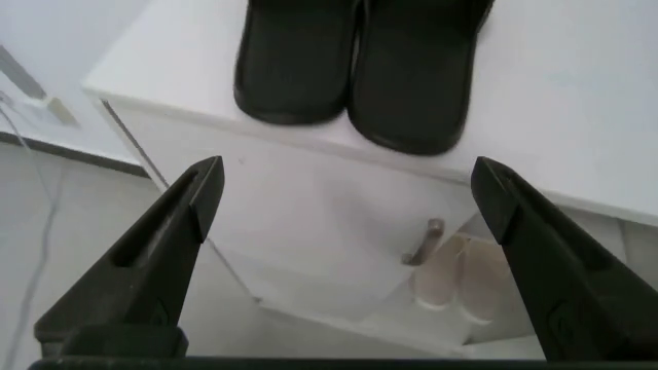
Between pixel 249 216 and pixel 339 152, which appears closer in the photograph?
pixel 339 152

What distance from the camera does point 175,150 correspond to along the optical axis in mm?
266

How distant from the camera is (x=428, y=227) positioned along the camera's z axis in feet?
0.908

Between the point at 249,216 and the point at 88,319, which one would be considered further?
the point at 249,216

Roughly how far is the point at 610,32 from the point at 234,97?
326 mm

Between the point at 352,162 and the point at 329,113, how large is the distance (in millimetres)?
38

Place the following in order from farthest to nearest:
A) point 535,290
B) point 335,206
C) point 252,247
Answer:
point 252,247 → point 335,206 → point 535,290

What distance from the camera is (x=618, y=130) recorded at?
0.231 metres

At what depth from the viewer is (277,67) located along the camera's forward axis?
0.217 m

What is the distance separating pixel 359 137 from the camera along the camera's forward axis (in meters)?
0.214

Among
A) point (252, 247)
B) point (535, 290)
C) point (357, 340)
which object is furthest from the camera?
point (357, 340)

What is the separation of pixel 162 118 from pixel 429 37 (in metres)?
0.196

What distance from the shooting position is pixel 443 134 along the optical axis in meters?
0.203

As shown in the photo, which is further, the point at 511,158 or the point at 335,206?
the point at 335,206

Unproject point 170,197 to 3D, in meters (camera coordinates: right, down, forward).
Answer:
(-0.047, 0.005, 0.100)

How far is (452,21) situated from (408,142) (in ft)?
0.372

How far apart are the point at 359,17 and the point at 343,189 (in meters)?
0.131

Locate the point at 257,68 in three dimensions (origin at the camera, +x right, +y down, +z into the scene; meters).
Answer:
(-0.045, -0.074, 0.216)

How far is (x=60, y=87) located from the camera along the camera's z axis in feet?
2.557

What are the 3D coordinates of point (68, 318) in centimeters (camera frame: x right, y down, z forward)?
(-5.0, 2.7, 6.4)

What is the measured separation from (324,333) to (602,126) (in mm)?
861

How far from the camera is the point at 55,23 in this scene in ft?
2.020

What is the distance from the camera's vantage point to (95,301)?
68 millimetres
